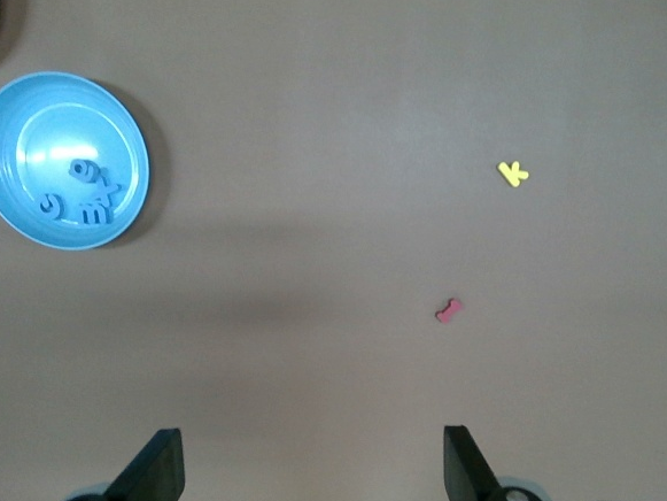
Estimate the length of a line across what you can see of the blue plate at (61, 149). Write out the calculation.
Physical size ≈ 19.8 cm
Edge pixels: (62, 72), (62, 248)
Size in the image = 248 − 72 = 176 px
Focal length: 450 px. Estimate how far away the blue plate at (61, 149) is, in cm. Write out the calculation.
Distance from the camera = focal length × physical size ÷ size in the image = 450 × 19.8 ÷ 176 = 50.6 cm
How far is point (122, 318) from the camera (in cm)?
56.9
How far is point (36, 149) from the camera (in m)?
0.522
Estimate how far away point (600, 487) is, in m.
0.616
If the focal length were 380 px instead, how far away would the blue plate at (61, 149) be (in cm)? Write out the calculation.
Distance from the camera = focal length × physical size ÷ size in the image = 380 × 19.8 ÷ 176 = 42.8 cm
